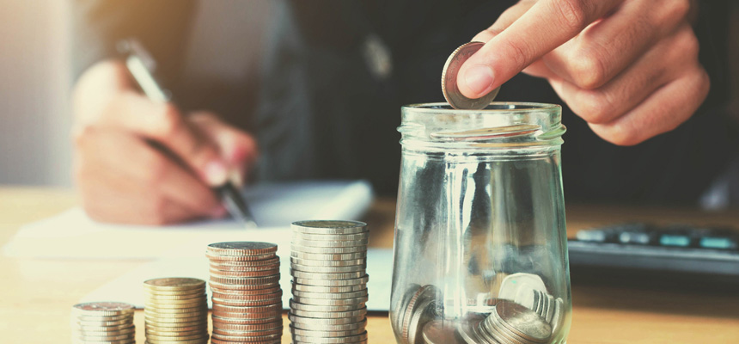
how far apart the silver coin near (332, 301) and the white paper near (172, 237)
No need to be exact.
~21 centimetres

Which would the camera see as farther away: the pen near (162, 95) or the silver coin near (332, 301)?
the pen

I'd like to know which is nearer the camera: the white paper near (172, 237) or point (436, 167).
point (436, 167)

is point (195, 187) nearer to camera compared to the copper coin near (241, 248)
no

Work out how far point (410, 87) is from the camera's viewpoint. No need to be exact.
~85 centimetres

